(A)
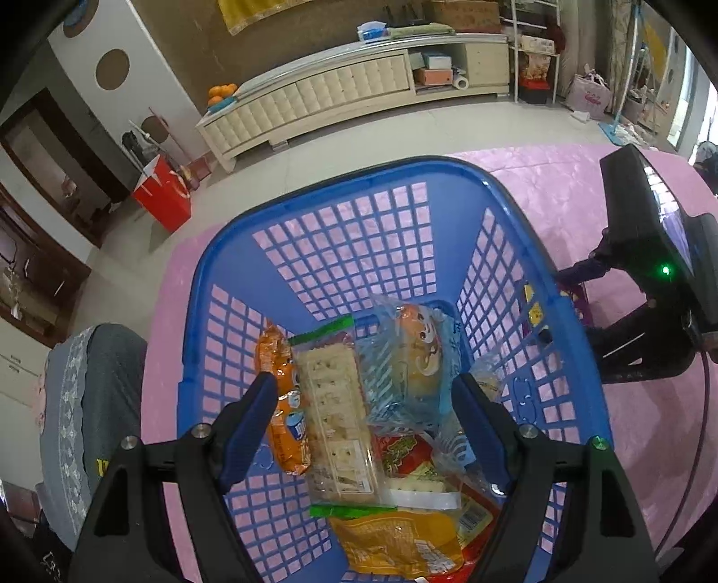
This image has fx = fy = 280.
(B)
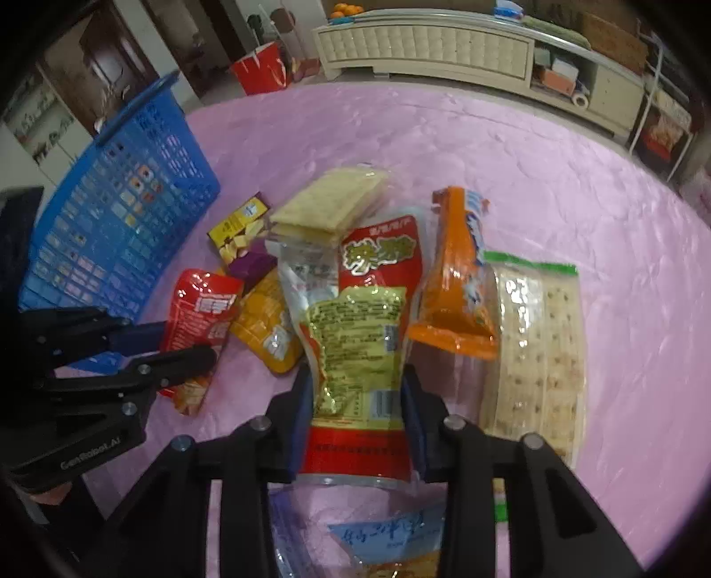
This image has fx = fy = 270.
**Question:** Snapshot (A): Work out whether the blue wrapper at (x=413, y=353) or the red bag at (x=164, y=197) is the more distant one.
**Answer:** The red bag.

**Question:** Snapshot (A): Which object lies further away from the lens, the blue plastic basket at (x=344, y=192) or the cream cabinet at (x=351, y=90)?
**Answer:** The cream cabinet.

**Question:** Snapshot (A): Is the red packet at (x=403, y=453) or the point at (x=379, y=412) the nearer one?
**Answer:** The point at (x=379, y=412).

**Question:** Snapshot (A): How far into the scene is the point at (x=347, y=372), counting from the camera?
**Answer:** Around 16.1 cm.

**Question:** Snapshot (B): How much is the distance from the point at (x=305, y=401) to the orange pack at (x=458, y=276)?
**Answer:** Around 8.0 cm.

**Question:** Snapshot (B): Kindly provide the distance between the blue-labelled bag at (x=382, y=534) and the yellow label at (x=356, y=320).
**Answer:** Around 10.8 cm.

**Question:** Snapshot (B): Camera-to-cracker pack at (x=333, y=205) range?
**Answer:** Around 14.5 cm.

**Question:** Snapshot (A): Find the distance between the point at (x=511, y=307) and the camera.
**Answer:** Around 12.8 cm.

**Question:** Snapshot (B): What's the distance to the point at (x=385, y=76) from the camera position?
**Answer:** Around 106.1 cm.

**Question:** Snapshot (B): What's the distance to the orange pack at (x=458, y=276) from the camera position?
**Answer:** Around 10.7 cm.

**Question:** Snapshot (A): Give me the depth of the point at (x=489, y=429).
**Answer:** Around 7.3 cm.

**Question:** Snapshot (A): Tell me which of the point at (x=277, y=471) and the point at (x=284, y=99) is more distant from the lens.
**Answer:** The point at (x=284, y=99).

